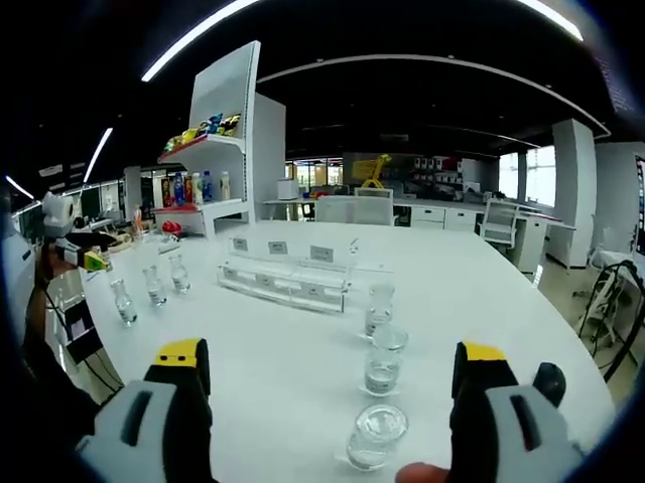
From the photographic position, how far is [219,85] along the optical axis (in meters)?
1.086

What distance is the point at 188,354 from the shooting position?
0.243 feet

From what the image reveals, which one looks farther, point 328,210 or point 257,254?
point 328,210

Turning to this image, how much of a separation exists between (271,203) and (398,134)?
3826 mm

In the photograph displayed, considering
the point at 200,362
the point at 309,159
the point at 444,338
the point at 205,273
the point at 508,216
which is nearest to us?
the point at 200,362

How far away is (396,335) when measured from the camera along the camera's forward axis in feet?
0.650

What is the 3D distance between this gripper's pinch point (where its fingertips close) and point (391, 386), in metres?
0.155

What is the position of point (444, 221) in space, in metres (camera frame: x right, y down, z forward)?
(1.325, -0.237, 2.220)

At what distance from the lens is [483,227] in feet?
6.738

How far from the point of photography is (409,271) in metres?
0.578

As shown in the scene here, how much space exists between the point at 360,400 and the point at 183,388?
225mm

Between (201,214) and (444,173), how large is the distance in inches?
204.39

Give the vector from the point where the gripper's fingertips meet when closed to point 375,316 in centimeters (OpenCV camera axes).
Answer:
(5.7, 6.0, 18.3)

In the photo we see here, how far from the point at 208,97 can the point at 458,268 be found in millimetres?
1894

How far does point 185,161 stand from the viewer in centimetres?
122.4

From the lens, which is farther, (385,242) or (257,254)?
(385,242)

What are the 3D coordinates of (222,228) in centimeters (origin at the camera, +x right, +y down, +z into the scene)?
(-66.2, -8.1, 117.4)

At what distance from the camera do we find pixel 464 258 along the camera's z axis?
25.71 inches

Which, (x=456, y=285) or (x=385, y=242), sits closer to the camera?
(x=456, y=285)

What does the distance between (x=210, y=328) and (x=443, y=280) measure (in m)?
0.561

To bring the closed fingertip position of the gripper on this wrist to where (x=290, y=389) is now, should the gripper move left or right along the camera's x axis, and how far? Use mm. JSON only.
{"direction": "left", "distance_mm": 63}

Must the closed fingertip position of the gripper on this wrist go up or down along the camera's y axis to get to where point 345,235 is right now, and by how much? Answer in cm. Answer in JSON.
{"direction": "up", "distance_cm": 8.4}

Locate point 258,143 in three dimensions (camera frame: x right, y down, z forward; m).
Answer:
(-1.148, -1.569, 2.972)

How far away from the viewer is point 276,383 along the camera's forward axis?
0.231 metres

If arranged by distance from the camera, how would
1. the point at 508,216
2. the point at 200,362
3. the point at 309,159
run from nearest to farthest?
the point at 200,362
the point at 508,216
the point at 309,159

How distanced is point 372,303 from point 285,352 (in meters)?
0.155

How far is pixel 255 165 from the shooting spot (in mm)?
2981
